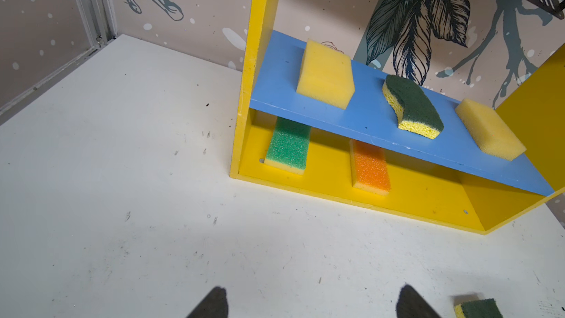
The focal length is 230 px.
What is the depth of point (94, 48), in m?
0.501
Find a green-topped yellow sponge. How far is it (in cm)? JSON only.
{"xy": [419, 118], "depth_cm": 32.2}
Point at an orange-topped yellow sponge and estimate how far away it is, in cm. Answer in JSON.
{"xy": [370, 178], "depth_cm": 42.0}
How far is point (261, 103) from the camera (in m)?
0.266
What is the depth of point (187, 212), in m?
0.307
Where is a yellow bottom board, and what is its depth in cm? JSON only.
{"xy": [427, 195], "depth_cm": 47.3}
